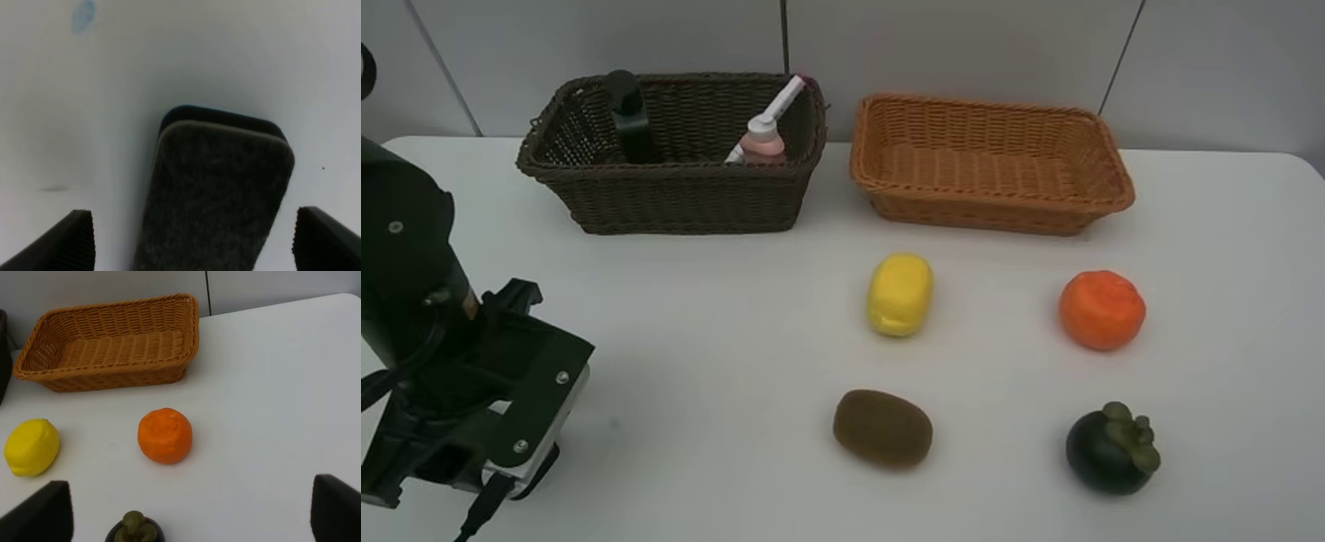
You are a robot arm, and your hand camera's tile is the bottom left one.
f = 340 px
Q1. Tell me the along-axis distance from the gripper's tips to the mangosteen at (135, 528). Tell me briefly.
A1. 16.7 centimeters more.

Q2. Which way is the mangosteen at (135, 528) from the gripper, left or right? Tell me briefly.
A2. Easy: left.

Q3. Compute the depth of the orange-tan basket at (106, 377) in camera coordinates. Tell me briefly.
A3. 52.3 centimeters.

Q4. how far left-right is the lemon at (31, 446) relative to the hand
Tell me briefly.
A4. Roughly 19.2 centimeters left for the lemon at (31, 446).

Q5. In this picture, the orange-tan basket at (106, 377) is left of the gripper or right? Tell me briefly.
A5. Left, as far as I can tell.

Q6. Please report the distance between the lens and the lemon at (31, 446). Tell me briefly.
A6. Around 43.8 centimeters.

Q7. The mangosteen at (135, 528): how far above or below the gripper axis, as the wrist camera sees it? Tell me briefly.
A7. 16.2 centimeters down relative to the gripper axis.

